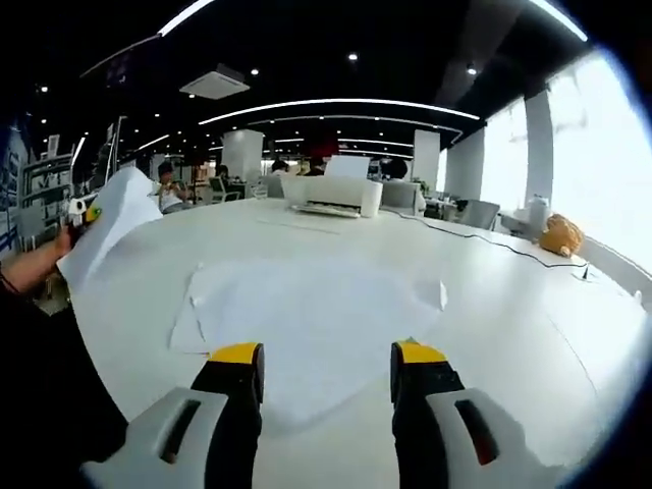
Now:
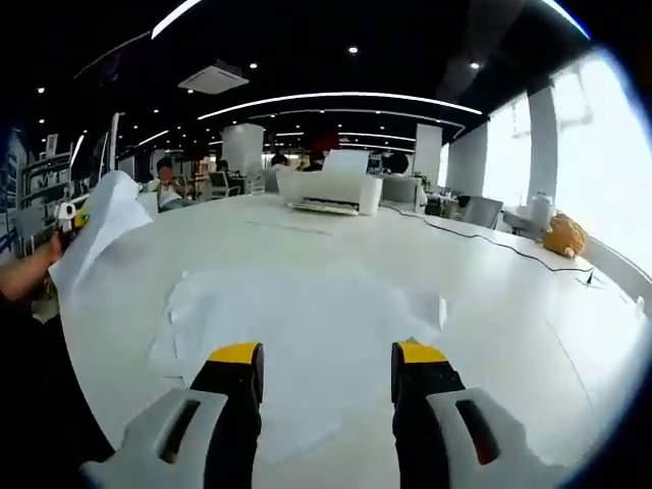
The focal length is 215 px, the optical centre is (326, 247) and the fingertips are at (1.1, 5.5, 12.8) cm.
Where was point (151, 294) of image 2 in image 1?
[165, 286]
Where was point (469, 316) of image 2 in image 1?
[467, 308]
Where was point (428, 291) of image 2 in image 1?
[429, 281]
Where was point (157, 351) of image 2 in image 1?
[179, 334]
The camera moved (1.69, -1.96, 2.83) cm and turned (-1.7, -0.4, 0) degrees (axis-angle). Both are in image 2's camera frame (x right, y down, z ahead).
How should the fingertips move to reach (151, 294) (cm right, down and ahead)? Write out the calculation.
Match in image 1: (165, 286)
Lens distortion: too large to triangulate
Depth ≈ 21.9 cm
Right of the camera ≈ -24.2 cm
Down from the camera ≈ 6.5 cm
From the fingertips = (right, down, depth) - fingertips = (-24.2, 6.5, 21.9) - (1.1, 5.5, 12.8) = (-25.3, 1.0, 9.1) cm
Would closing now pinch that exact spot? no
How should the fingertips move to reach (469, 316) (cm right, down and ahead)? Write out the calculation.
Match in image 1: (467, 308)
Lens distortion: too large to triangulate
Depth ≈ 23.0 cm
Right of the camera ≈ 19.0 cm
Down from the camera ≈ 9.1 cm
From the fingertips = (right, down, depth) - fingertips = (19.0, 9.1, 23.0) - (1.1, 5.5, 12.8) = (17.9, 3.6, 10.2) cm
Would closing now pinch that exact spot? no
